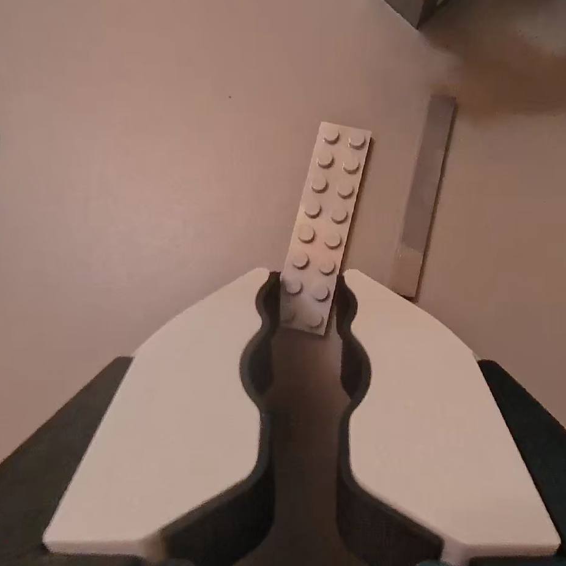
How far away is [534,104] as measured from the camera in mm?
153

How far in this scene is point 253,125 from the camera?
6.33 inches

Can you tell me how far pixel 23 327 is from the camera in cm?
15.4

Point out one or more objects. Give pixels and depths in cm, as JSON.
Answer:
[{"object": "grey plate", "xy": [327, 226], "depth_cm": 15.0}]

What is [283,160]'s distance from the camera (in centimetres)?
15.7

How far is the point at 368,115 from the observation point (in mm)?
158

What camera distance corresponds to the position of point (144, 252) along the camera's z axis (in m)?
0.15

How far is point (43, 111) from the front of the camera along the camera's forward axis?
0.17 metres

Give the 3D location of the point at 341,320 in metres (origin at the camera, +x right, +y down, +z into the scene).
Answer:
(0.015, 0.010, 0.121)

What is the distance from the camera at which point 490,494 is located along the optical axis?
2.59 inches
